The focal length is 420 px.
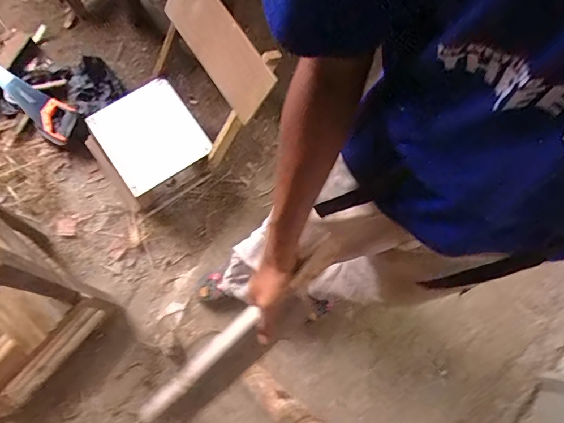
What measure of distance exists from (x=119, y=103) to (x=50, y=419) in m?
0.96

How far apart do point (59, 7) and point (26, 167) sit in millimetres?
600

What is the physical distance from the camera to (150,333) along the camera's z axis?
1255 mm

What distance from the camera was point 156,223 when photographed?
52.73 inches

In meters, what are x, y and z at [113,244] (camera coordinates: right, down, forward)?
(-0.554, 0.107, 1.326)

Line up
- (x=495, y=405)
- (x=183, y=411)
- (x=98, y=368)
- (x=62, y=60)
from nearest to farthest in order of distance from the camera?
(x=183, y=411), (x=98, y=368), (x=495, y=405), (x=62, y=60)

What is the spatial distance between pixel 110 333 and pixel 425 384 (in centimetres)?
98.6

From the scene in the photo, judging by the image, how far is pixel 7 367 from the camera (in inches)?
31.75

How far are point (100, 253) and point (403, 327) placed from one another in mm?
992

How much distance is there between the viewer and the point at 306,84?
1.564 ft

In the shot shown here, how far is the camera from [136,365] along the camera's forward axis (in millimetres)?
1218

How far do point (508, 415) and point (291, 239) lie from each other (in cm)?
116.1

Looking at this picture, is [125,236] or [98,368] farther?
[125,236]

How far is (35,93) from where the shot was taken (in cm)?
142.8

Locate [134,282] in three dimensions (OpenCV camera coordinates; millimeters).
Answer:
(-477, 229, 1299)

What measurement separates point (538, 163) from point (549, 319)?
4.186ft

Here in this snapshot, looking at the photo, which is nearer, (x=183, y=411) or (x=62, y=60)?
(x=183, y=411)

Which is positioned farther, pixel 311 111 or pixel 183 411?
pixel 183 411

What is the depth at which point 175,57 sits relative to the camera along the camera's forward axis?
128.3cm

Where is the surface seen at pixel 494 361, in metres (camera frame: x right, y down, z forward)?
(0.650, 0.471, 1.368)

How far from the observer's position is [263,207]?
4.610 ft

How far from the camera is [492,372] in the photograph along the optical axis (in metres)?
1.36

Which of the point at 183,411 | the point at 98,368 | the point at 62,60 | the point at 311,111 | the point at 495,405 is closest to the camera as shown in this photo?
the point at 311,111
